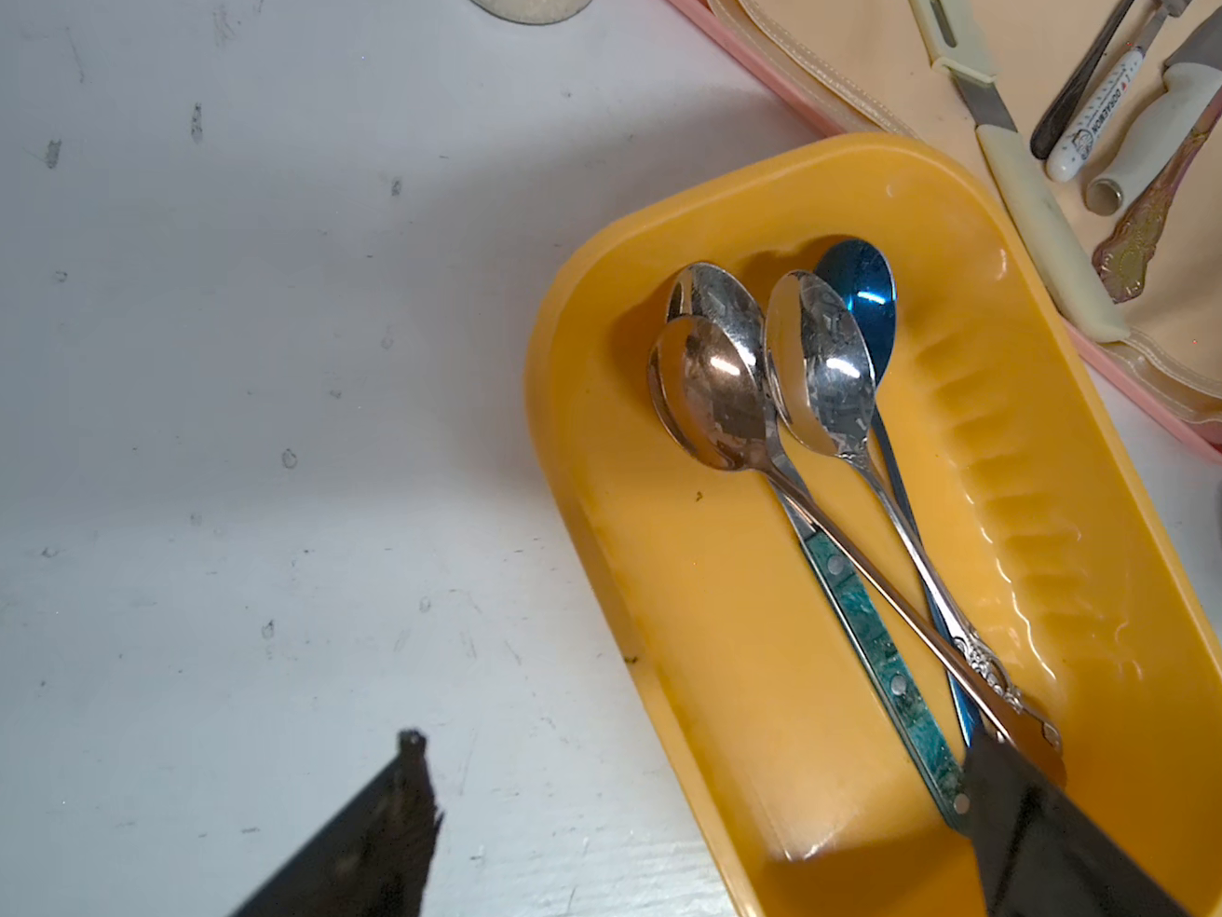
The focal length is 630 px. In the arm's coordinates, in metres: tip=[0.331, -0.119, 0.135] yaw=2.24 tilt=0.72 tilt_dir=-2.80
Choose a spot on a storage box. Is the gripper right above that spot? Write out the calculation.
Storage box: pixel (680, 646)
Going straight down, the gripper lands at: (631, 688)
Error right in the picture ≈ 0.027 m
Error up in the picture ≈ 0.000 m
Picture right, in the arm's axes = (cos(yaw), sin(yaw)) = (cos(2.24), sin(2.24)) = (-0.620, 0.784)
Picture up, in the arm's axes = (-sin(yaw), cos(yaw)) = (-0.784, -0.620)
Move = error right × picture right + error up × picture up = 0.027 × (-0.620, 0.784) + 0.000 × (-0.784, -0.620) = (-0.017, 0.021) m
Goal = tip + move = (0.331, -0.119) + (-0.017, 0.021) = (0.314, -0.098) m
Length of the move = √((-0.017)² + 0.021²) = 0.027 m
Lined up (within 0.02 m)? 0.027 ≥ 0.02, so no
